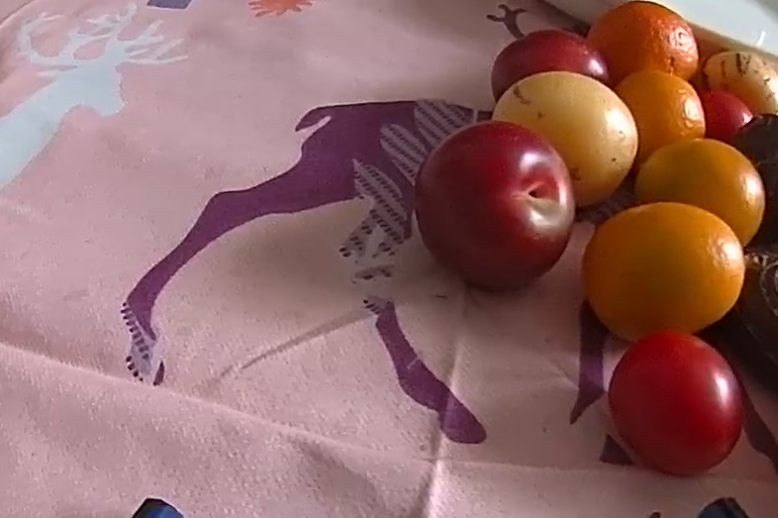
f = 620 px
Q: Hey, quick question: would the red fruit at [495, 208] be narrow enough for the gripper if the fingers open to 2.6 cm? (yes/no)
A: no
Q: From the camera's view, compared with the red fruit at [495, 208], is the small red tomato at [675, 391] right or left?
A: right
Q: Toward the red fruit at [495, 208] in the image: is the small red tomato at [675, 391] moved up or down?
A: up
